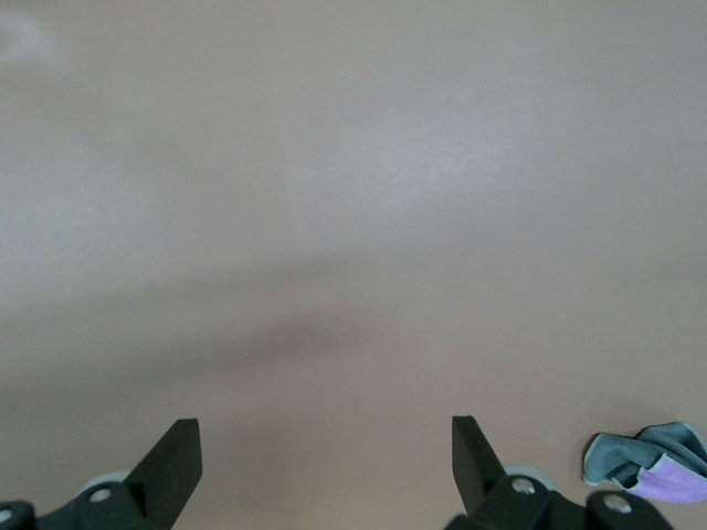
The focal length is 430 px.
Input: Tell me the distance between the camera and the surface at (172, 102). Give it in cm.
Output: 57.7 centimeters
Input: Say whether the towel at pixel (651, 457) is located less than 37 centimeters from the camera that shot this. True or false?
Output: false
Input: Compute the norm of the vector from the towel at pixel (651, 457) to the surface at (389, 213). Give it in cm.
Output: 50.2 centimeters
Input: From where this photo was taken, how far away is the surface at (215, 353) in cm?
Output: 62.4 centimeters
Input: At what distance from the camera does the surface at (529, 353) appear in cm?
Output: 62.0 centimeters
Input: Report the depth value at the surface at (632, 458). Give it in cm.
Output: 60.4 centimeters
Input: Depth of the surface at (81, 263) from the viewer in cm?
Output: 60.8 centimeters
